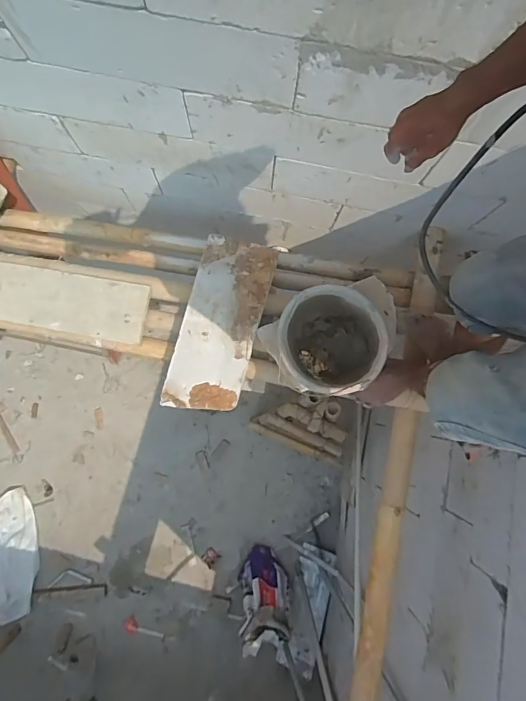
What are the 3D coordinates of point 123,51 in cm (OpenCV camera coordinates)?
(-28.9, -62.2, 79.9)

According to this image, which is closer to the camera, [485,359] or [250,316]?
[485,359]

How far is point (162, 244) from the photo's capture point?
141.9 cm

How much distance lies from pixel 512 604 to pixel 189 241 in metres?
1.32

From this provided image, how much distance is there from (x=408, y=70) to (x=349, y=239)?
2.731ft

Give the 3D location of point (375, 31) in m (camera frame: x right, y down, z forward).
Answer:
(0.186, -0.534, 0.655)

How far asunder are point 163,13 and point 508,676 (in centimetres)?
163.0

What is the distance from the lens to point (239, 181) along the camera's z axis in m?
1.29

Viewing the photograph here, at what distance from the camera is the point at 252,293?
1.21 meters

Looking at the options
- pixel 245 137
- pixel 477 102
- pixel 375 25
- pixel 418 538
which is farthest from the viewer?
pixel 418 538

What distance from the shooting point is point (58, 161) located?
4.582ft

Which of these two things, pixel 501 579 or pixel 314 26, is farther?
pixel 501 579

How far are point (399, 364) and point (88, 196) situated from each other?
4.416ft

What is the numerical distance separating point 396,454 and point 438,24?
1.09 m

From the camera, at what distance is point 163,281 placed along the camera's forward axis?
52.22 inches

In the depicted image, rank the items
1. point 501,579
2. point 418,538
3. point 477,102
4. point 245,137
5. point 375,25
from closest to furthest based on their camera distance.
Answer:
point 477,102, point 375,25, point 245,137, point 501,579, point 418,538

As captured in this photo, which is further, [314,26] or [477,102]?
[314,26]

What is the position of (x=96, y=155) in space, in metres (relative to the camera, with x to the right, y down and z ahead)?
(-0.543, -0.644, 1.310)

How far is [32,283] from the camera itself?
1.34 metres

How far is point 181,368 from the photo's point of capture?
47.96 inches

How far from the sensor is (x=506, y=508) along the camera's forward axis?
4.312ft

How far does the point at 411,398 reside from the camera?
1.25m

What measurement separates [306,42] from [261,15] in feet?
0.31
